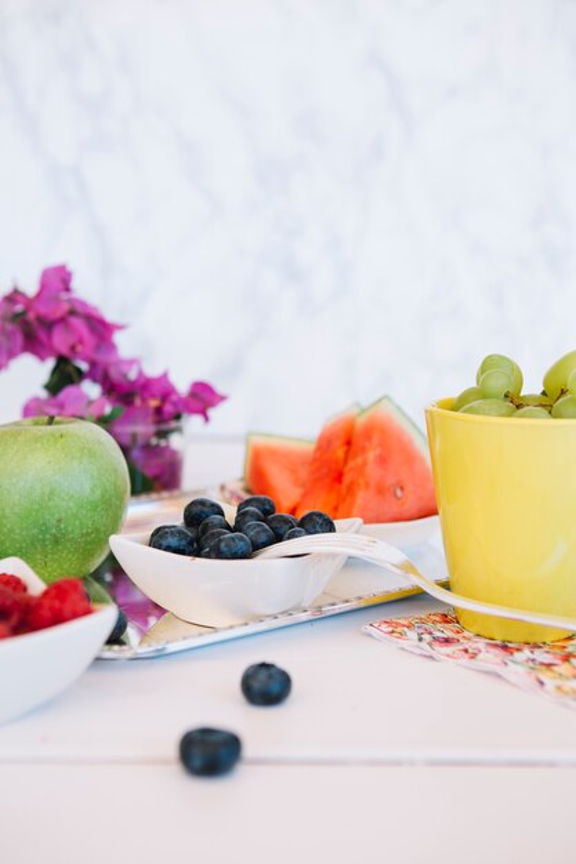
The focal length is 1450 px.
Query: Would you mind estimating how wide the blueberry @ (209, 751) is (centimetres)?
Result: 1.8 centimetres
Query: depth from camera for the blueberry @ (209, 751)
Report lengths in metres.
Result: 0.423 metres
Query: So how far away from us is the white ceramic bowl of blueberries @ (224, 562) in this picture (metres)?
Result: 0.503 metres
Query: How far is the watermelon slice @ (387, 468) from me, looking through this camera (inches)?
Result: 26.4 inches
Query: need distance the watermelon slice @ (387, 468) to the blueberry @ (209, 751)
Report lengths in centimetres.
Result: 26.8 centimetres
